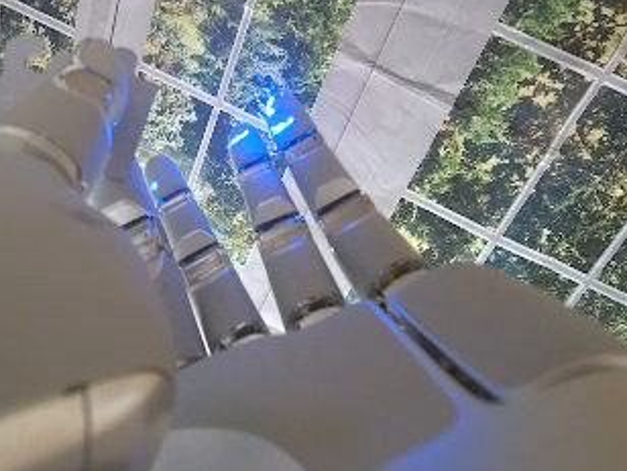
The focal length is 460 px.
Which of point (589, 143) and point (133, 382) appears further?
point (589, 143)

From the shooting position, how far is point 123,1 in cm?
54.0

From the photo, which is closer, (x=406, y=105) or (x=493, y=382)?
(x=493, y=382)

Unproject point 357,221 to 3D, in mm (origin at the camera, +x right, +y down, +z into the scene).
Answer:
(11, -4, 130)

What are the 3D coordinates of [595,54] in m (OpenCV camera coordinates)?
(0.296, -0.181, 0.551)

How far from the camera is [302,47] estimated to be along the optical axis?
1.821 feet

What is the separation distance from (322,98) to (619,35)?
12.34 inches

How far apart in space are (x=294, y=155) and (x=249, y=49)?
44.7cm

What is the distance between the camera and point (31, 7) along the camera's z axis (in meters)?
0.547

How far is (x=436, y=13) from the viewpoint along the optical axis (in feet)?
1.767

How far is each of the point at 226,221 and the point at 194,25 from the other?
24.6 centimetres

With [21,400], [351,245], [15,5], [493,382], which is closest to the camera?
[21,400]

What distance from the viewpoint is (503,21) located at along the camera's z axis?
1.774 ft

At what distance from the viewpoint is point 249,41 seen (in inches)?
21.86

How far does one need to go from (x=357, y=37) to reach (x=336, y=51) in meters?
0.027

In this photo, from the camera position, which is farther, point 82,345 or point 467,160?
point 467,160

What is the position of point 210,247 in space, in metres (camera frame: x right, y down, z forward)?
(-0.035, 0.004, 0.148)

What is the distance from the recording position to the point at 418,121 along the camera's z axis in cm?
58.3

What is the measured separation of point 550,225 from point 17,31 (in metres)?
0.741

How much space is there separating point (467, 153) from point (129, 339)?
0.594 m

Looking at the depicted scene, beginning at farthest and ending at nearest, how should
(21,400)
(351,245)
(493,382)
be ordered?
(351,245) > (493,382) > (21,400)

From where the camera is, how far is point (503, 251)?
644mm

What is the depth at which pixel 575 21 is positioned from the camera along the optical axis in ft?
1.772
